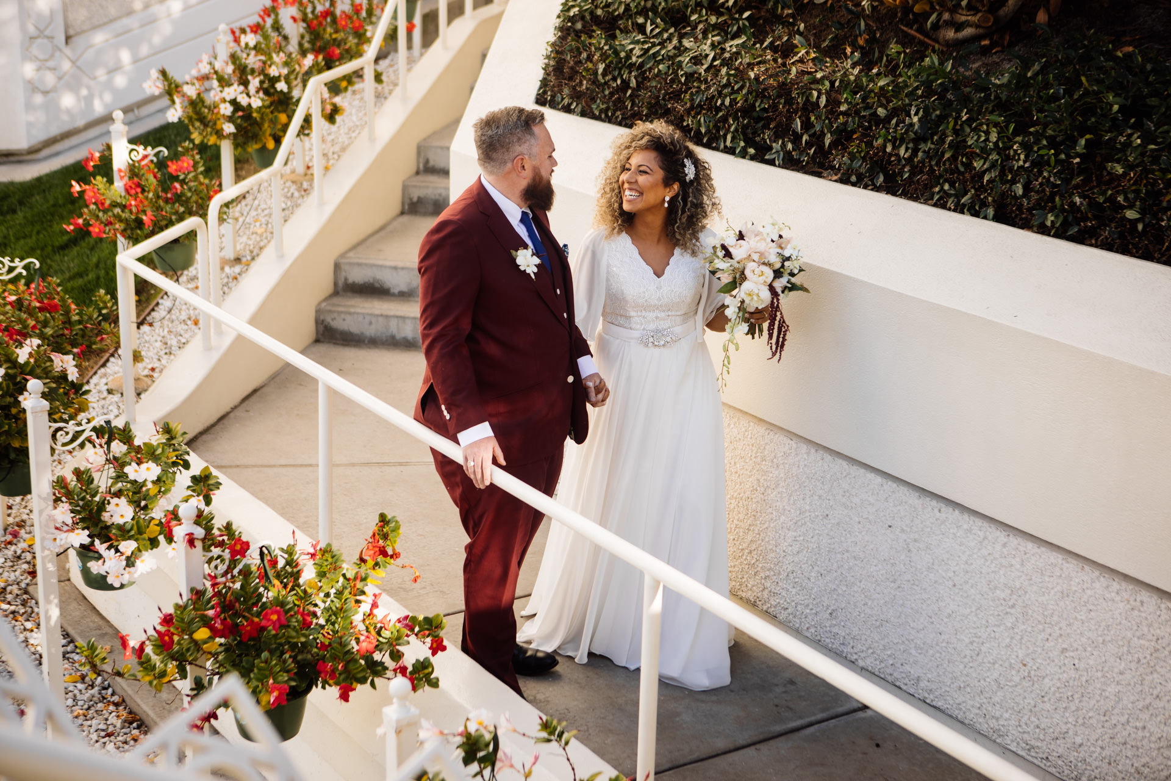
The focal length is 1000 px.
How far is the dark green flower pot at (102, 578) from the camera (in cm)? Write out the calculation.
Edge pixels: (75, 549), (120, 589)
Actual span ≈ 20.5 cm
Span in pixels = √((120 − 75)² + (589 − 549)²) = 60 px
Distance from the camera = focal length × actual span ÷ span in pixels = 1000 × 20.5 ÷ 60 = 341.7 cm
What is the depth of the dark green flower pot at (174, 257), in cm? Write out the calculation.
Edge pixels: (152, 252), (196, 252)
Actual span ≈ 23.0 cm
Span in pixels = 196 − 152 = 44 px
Distance from the camera = focal length × actual span ÷ span in pixels = 1000 × 23.0 ÷ 44 = 522.7 cm
